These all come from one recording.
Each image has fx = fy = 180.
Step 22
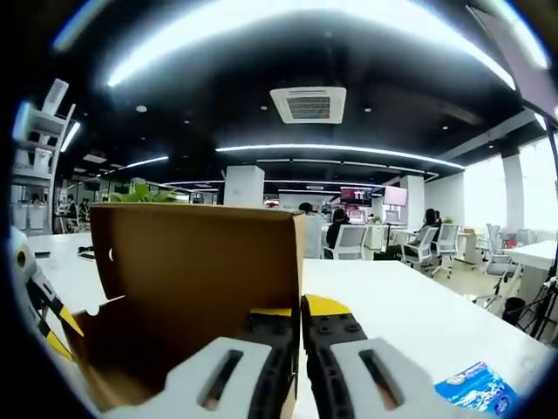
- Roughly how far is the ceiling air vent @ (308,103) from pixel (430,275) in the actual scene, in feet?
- Estimated: 11.9 feet.
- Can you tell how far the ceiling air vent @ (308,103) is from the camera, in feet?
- I'd say 7.1 feet.
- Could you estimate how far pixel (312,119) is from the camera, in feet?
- It's roughly 8.5 feet from the lens.
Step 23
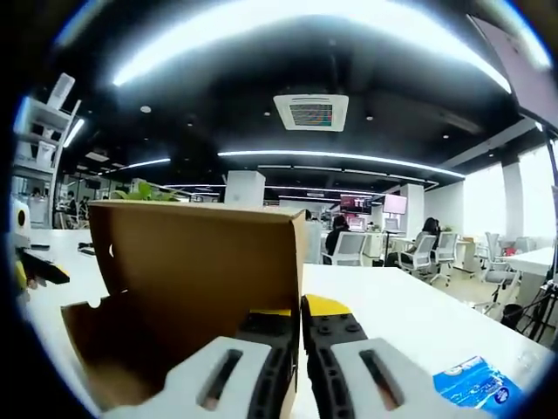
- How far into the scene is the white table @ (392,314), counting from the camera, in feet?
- 1.3 feet or so.
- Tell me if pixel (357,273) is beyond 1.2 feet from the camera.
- yep
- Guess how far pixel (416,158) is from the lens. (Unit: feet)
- About 11.9 feet from the camera.
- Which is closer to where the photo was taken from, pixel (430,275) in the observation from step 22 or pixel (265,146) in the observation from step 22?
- I'd say pixel (430,275) in the observation from step 22.
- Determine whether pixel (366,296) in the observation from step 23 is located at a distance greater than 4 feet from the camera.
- nope
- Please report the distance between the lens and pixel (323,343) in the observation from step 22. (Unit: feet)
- Around 0.2 feet.
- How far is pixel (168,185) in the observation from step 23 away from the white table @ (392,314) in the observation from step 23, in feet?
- 20.6 feet or so.
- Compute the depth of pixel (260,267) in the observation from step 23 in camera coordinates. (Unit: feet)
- 0.4 feet from the camera.
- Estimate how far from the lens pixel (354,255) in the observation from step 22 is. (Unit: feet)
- It's 7.9 feet away.
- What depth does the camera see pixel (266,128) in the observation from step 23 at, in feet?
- Maybe 10.0 feet.
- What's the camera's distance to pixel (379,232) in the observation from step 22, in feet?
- Estimated at 15.2 feet.
